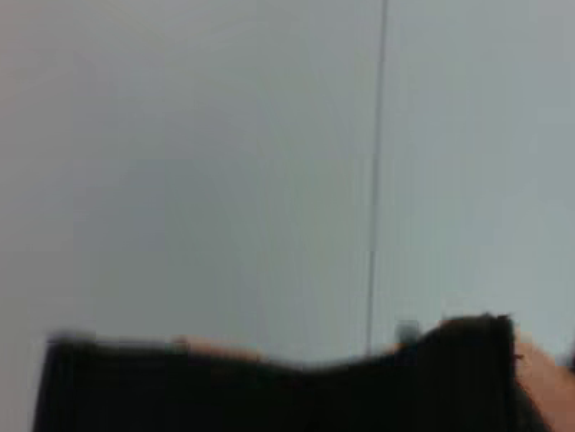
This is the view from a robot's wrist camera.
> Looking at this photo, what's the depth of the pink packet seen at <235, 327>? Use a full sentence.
The camera can't see the pink packet from here.
> What depth would a depth sensor at the camera report for the surface at <188, 91>? Use a full sentence.
The distance from the camera to the surface at <188, 91> comes out to 53.7 centimetres.
> Need depth of the surface at <428, 296> from the camera. Use a full sentence.
In camera coordinates, the surface at <428, 296> has a depth of 77.0 centimetres.
> Where in the image do you see a pale panelled wall, and how far from the camera (in cm)?
<157, 101>, 52.1 centimetres
